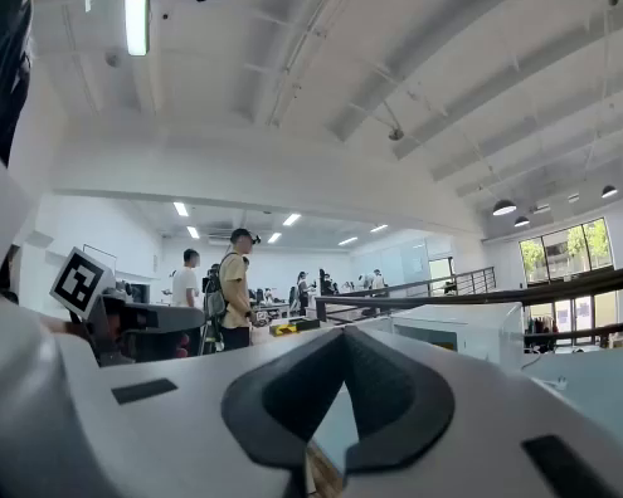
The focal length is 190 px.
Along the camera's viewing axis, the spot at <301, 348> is 0.08 metres out.
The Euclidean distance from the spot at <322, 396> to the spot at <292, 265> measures 5.67 metres.
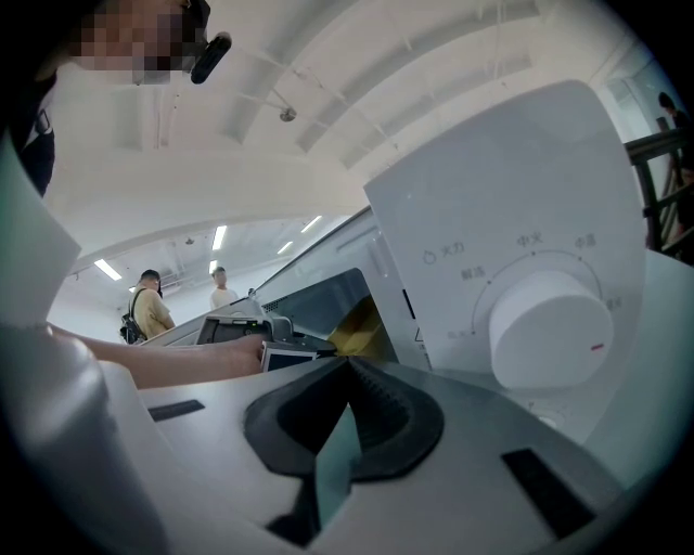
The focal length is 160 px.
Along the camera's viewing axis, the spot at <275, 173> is 2.44 metres out.
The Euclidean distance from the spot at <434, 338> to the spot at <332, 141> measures 4.21 metres.
